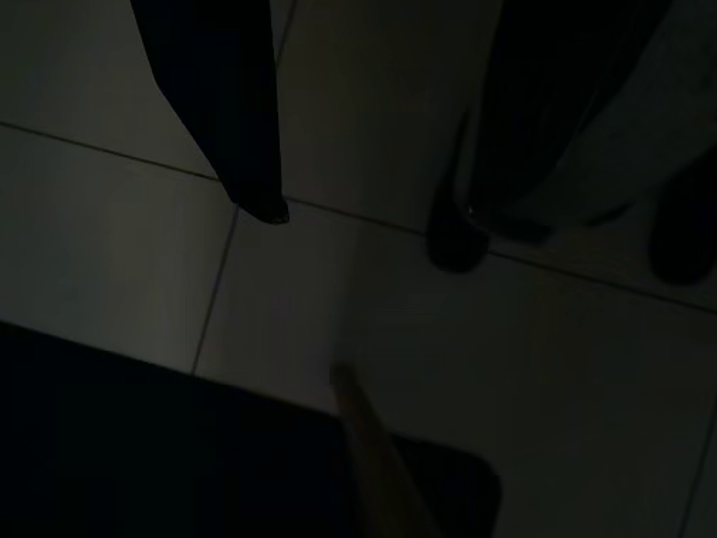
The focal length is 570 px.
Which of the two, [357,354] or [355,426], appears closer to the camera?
[355,426]

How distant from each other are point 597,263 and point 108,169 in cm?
62.7

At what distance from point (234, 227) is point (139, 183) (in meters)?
0.140

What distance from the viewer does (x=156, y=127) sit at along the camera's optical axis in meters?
0.712

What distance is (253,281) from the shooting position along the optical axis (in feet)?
2.292

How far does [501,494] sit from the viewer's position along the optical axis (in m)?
0.683

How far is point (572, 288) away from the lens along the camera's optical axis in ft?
2.232

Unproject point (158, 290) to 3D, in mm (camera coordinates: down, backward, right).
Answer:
(28, -705, -257)

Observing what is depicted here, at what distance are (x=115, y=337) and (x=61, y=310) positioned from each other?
0.273 feet

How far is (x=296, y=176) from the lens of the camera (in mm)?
699

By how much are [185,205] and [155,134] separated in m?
0.102

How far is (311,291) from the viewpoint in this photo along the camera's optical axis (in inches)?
27.33

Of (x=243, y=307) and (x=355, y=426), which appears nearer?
(x=355, y=426)

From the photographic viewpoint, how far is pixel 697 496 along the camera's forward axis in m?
0.676

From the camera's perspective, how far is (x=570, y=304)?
2.232 feet

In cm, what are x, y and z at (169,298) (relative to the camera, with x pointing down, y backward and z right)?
(3.8, -70.4, -24.1)

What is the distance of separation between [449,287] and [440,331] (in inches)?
2.16

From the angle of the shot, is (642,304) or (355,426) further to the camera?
(642,304)

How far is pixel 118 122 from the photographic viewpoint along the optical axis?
0.716 m

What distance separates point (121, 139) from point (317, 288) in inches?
12.77

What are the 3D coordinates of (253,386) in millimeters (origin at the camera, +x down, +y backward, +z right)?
(149, -695, -131)
